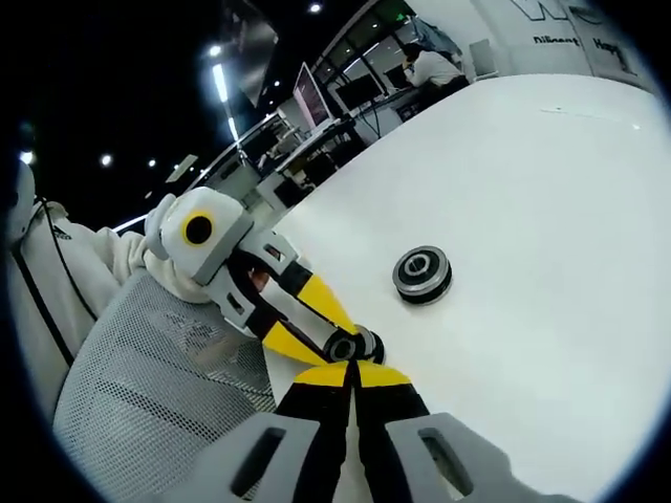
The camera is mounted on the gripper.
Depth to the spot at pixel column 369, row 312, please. 17.3 centimetres
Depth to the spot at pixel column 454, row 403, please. 8.8 centimetres
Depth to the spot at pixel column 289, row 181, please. 345.2 centimetres
